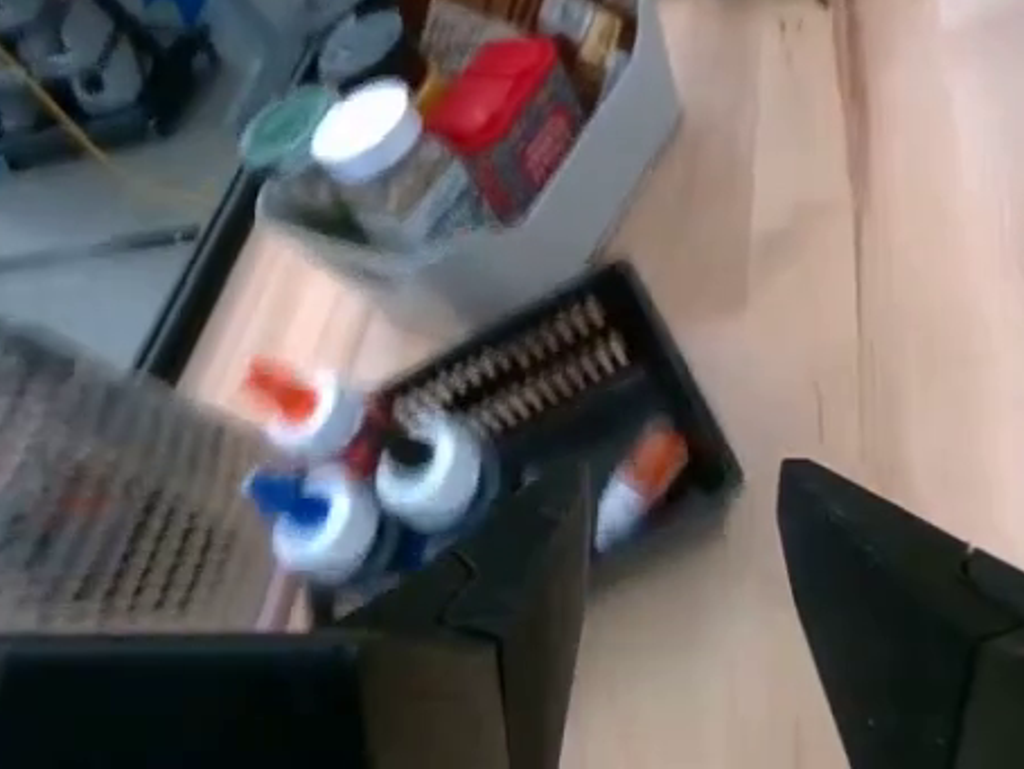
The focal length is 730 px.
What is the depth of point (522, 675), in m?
0.067
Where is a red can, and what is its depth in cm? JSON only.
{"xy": [504, 118], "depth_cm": 31.4}
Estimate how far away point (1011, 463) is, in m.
0.250
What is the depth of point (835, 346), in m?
0.295
